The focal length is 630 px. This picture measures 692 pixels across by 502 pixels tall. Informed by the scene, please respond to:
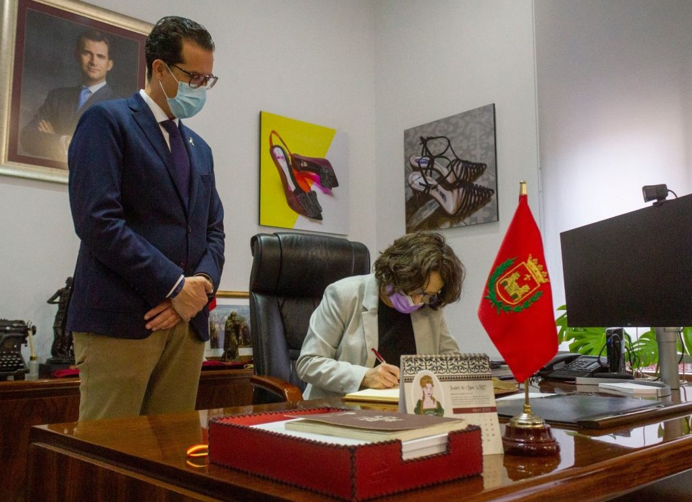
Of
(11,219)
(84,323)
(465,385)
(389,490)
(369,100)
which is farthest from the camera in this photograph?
(369,100)

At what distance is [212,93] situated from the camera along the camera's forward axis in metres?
3.47

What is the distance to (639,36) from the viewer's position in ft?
11.2

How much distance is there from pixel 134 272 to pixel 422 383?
91 cm

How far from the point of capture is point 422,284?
6.17 ft

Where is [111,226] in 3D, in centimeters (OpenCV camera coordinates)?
(-56, -6, 149)

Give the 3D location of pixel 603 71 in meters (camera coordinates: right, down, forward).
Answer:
(1.42, -0.99, 3.46)

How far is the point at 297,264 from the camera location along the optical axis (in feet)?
7.72

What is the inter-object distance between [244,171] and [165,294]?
213 centimetres

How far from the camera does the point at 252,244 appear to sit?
7.66ft

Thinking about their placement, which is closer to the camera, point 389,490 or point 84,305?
point 389,490

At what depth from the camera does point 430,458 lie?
628mm

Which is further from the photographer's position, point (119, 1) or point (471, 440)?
point (119, 1)

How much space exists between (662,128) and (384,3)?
204cm

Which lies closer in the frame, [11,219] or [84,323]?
[84,323]

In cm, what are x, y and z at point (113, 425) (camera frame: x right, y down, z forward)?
(-39, 30, 106)

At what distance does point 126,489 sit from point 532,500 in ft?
1.61

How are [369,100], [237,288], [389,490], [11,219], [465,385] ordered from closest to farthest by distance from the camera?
1. [389,490]
2. [465,385]
3. [11,219]
4. [237,288]
5. [369,100]

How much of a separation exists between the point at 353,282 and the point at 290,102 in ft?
6.84

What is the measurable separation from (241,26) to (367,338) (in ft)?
7.93

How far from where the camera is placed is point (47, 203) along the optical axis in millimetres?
2852

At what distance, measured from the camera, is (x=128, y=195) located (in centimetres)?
163

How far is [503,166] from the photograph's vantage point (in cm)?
351
